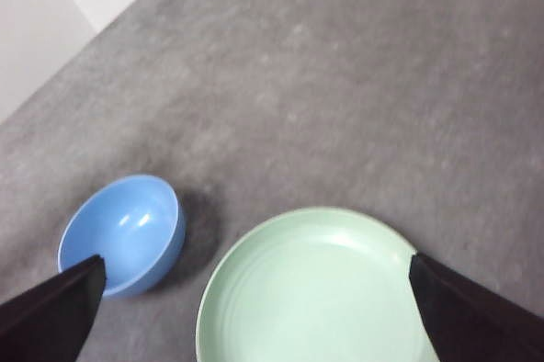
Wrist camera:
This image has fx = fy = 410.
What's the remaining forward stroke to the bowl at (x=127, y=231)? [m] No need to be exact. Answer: 0.31 meters
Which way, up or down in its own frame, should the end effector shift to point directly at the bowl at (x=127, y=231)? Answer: down
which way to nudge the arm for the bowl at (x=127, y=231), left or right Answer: left
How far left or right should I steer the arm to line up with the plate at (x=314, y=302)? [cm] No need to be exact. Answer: right 5 centimeters
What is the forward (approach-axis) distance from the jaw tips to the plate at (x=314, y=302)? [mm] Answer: 187 millimeters
